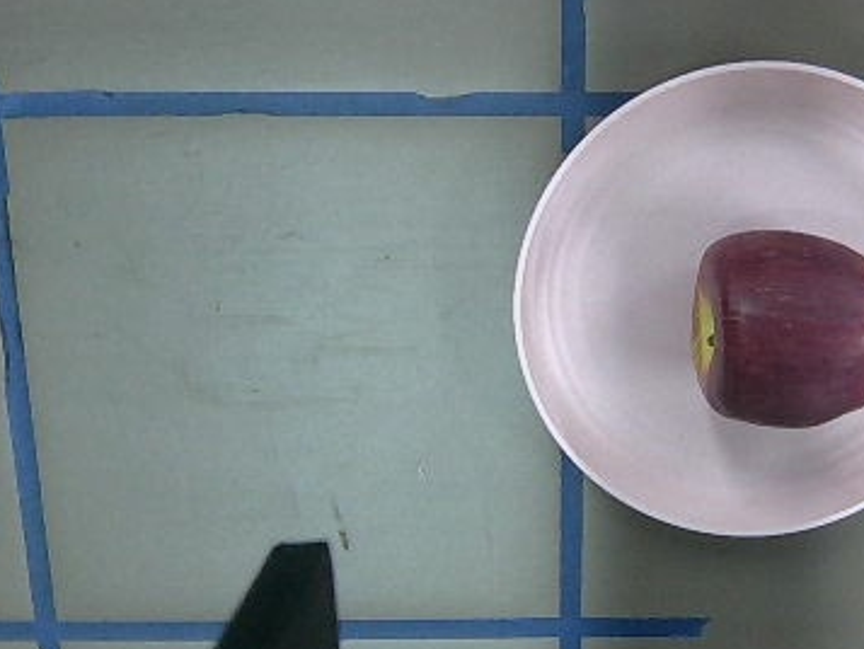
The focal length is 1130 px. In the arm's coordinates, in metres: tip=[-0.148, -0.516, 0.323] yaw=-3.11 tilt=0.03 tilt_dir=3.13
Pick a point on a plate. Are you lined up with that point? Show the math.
Plate: at (623, 393)
Where the gripper would land: (609, 228)
Error right in the image ~ 0.005 m
Error up in the image ~ -0.072 m
Image right, in the arm's axes = (cos(yaw), sin(yaw)) = (cos(-3.11), sin(-3.11)) = (-1.000, -0.032)
Image up, in the arm's axes = (-sin(yaw), cos(yaw)) = (0.032, -1.000)
Move = error right * image right + error up * image up = 0.005 * (-1.000, -0.032) + (-0.072) * (0.032, -1.000) = (-0.007, 0.072) m
Target = tip + move = (-0.148, -0.516) + (-0.007, 0.072) = (-0.155, -0.444) m
Distance to move = sqrt((-0.007)**2 + 0.072**2) = 0.072 m
Lined up (within 0.02 m)? 0.072 >= 0.02, so no
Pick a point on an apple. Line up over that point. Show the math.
Apple: at (787, 325)
Where the gripper would land: (609, 228)
Error right in the image ~ 0.061 m
Error up in the image ~ -0.025 m
Image right, in the arm's axes = (cos(yaw), sin(yaw)) = (cos(-3.11), sin(-3.11)) = (-1.000, -0.032)
Image up, in the arm's axes = (-sin(yaw), cos(yaw)) = (0.032, -1.000)
Move = error right * image right + error up * image up = 0.061 * (-1.000, -0.032) + (-0.025) * (0.032, -1.000) = (-0.062, 0.023) m
Target = tip + move = (-0.148, -0.516) + (-0.062, 0.023) = (-0.210, -0.493) m
Distance to move = sqrt((-0.062)**2 + 0.023**2) = 0.066 m
Lined up before moving (within 0.02 m)? 0.066 >= 0.02, so no
